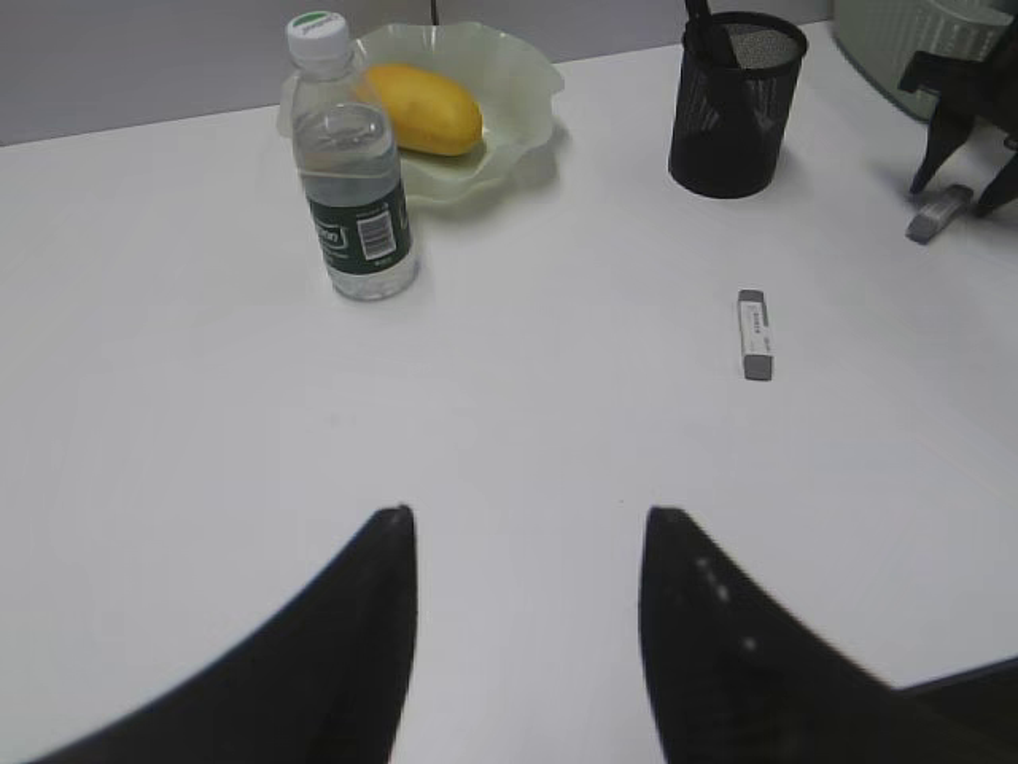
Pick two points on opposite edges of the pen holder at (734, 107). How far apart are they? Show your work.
Physical size ~ 7.3 cm
Edges: (678, 98), (787, 112)
Apparent size = sqrt((787 - 678)**2 + (112 - 98)**2) = 110 px
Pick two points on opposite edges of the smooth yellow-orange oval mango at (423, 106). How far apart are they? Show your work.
Physical size ~ 5.8 cm
Edges: (414, 148), (431, 73)
Apparent size = sqrt((431 - 414)**2 + (148 - 73)**2) = 77 px
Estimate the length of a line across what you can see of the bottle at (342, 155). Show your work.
Physical size ~ 5.5 cm
Edges: (297, 165), (396, 145)
Apparent size = sqrt((396 - 297)**2 + (165 - 145)**2) = 101 px
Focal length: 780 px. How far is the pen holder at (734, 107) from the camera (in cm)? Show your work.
Distance = focal length * physical size / apparent size = 780 * 7.3 / 110 = 51.8 cm
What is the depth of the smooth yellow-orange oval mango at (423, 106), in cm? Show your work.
Distance = focal length * physical size / apparent size = 780 * 5.8 / 77 = 58.8 cm
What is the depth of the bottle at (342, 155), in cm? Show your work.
Distance = focal length * physical size / apparent size = 780 * 5.5 / 101 = 42.5 cm
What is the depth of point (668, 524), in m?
0.110
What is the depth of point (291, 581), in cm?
37.7
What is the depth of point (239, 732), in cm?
6.4
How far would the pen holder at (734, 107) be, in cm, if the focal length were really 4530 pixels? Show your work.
Distance = focal length * physical size / apparent size = 4530 * 7.3 / 110 = 300.6 cm
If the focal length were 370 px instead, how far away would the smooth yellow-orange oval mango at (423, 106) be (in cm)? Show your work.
Distance = focal length * physical size / apparent size = 370 * 5.8 / 77 = 27.9 cm
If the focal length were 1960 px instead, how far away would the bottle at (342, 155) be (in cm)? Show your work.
Distance = focal length * physical size / apparent size = 1960 * 5.5 / 101 = 106.7 cm
